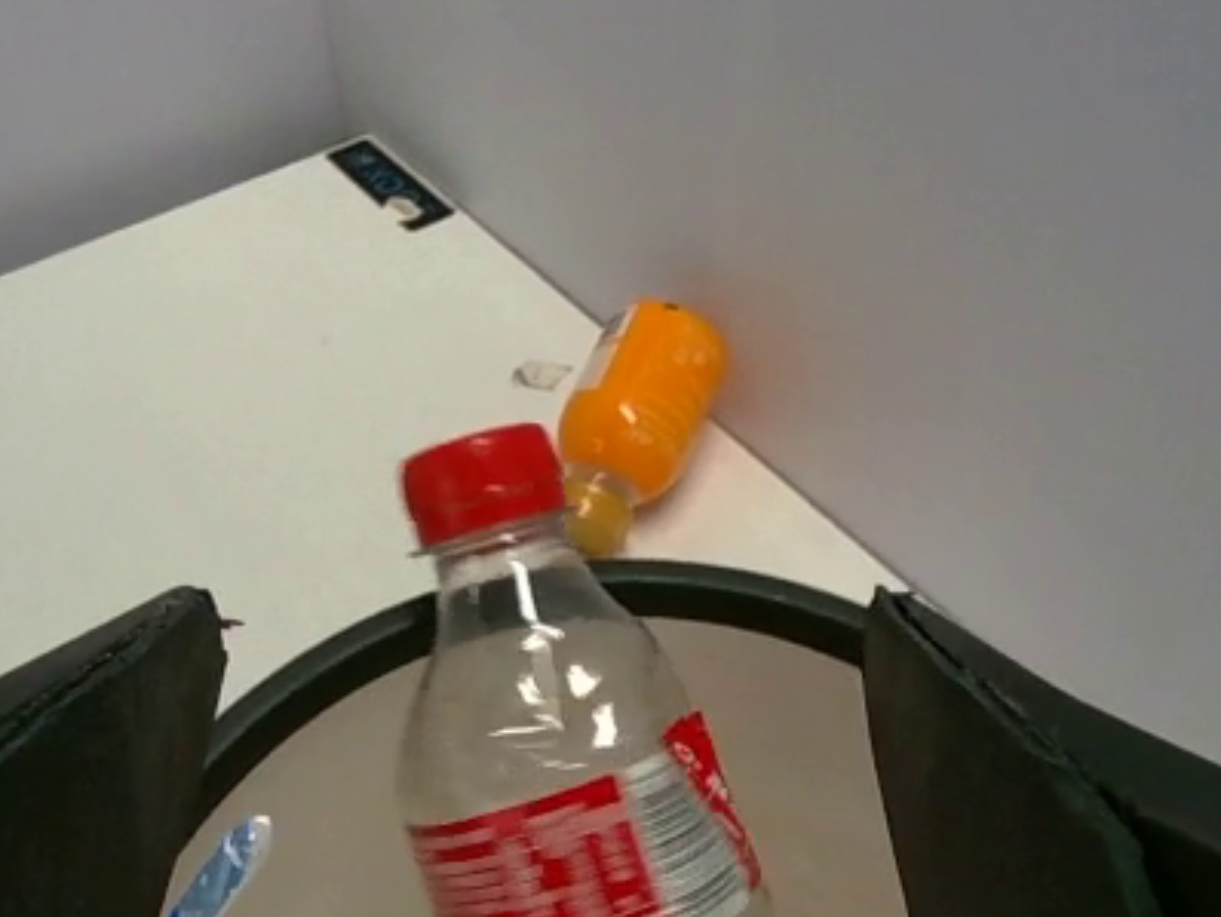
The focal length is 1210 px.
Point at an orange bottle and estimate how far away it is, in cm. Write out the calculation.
Pixel: (633, 415)
Edges: (573, 399), (688, 456)
Span in pixels = sqrt((688 - 573)^2 + (456 - 399)^2) = 128 px
True span ≈ 6.0 cm
Distance = focal length * true span / span in pixels = 1210 * 6.0 / 128 = 56.7 cm
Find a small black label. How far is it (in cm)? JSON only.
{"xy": [366, 164], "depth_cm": 78.8}
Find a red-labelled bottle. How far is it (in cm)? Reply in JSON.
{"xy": [578, 835], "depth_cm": 20.2}
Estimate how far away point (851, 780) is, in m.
0.247
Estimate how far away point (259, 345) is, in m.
0.668
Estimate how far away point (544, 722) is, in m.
0.208
